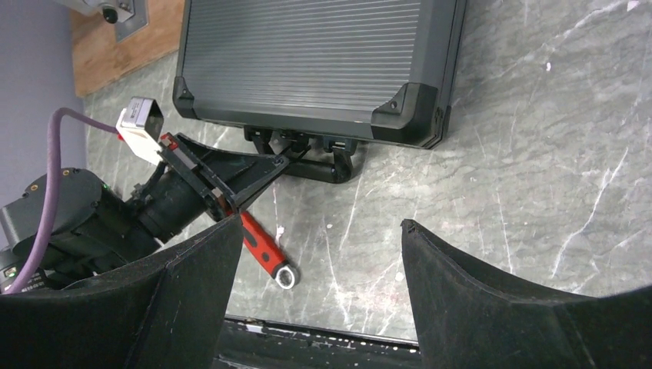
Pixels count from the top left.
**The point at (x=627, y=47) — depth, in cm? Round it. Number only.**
29

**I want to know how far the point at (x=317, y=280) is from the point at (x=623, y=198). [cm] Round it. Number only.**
33

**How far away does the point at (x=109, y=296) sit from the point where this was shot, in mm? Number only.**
64

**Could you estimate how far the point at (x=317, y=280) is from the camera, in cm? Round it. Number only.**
44

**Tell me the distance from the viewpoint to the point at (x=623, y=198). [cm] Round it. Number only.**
29

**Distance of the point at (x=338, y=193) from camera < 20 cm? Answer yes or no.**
no

